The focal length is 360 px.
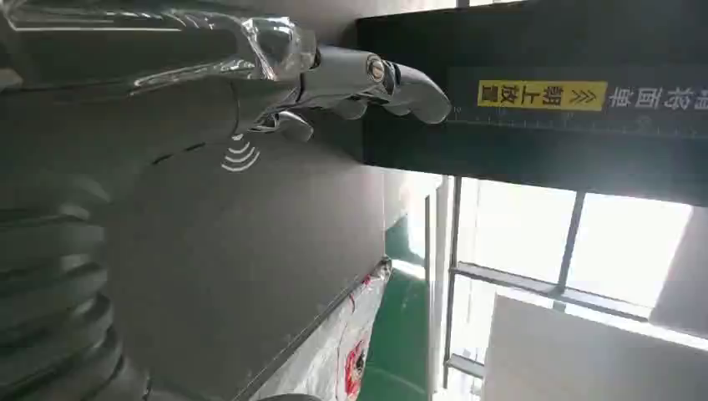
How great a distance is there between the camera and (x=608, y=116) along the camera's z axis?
0.883ft

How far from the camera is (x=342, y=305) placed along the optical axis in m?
0.422

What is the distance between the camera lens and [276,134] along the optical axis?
0.286 m

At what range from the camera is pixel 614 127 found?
0.883 feet

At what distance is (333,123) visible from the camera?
351mm

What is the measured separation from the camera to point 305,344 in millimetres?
362
